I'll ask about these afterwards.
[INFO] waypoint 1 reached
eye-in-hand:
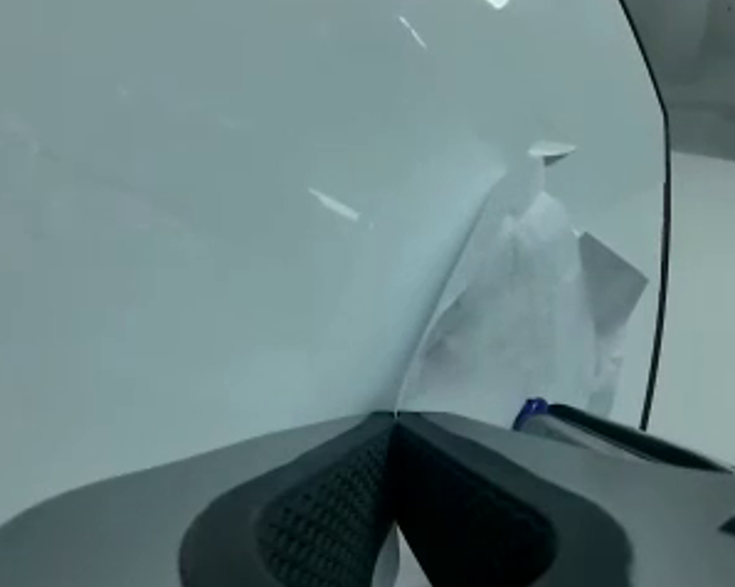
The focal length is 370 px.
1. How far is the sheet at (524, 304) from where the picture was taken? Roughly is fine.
I'd estimate 0.16 metres.
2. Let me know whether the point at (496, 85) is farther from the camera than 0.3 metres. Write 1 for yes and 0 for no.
0
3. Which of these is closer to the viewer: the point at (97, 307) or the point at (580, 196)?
The point at (97, 307) is in front.
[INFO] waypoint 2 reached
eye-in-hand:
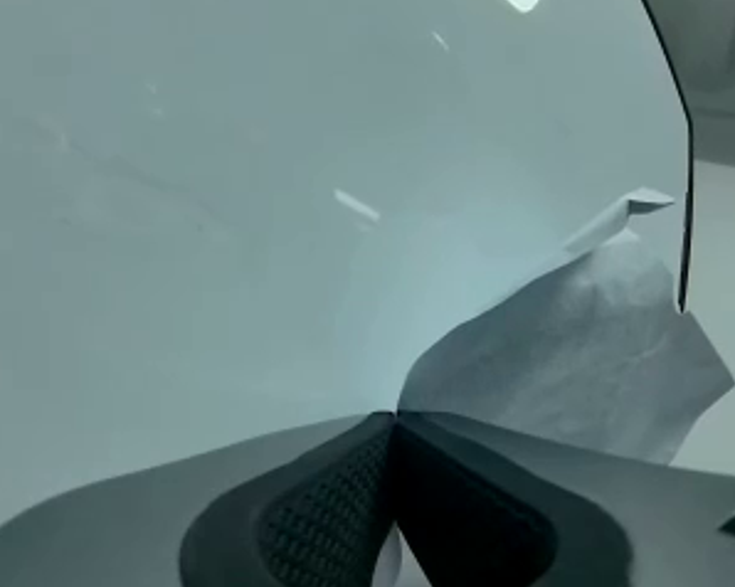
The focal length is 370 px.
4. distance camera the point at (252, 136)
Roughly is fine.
The camera is 0.09 metres from the point at (252, 136).
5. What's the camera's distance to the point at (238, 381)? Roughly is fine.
Roughly 0.09 metres from the viewpoint.
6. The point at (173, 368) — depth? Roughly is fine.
That's 0.09 metres.
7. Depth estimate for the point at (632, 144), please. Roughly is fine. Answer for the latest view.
Looks like 0.25 metres.
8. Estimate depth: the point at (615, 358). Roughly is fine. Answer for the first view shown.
0.23 metres or so.
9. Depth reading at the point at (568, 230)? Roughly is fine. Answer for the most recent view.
It's 0.18 metres away.
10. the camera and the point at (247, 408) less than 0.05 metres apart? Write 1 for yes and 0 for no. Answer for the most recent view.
0
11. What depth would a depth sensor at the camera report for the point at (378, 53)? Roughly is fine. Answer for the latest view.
The camera is 0.11 metres from the point at (378, 53).
